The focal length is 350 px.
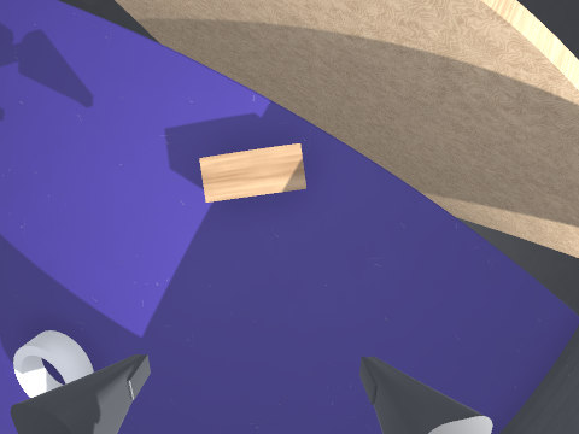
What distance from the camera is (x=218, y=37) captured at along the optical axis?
0.547 meters

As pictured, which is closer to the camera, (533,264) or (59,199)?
(59,199)

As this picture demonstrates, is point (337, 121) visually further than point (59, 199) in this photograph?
Yes

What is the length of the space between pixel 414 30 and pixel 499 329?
1.188 ft

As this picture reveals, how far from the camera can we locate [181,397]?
1.260 feet

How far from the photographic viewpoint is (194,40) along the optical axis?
650mm

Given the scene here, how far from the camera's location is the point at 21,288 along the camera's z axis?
36.2 centimetres

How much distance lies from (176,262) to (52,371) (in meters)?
0.268

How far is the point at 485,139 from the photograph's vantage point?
33.9 centimetres

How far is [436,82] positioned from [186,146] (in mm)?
252

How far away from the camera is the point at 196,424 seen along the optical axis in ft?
1.281

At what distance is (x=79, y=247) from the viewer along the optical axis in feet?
1.168

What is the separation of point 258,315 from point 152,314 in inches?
4.77

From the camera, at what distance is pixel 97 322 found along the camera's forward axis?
14.53 inches

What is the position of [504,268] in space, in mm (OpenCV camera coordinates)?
(259, 61, 368)

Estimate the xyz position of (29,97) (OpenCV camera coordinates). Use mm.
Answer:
(-313, -147, 330)
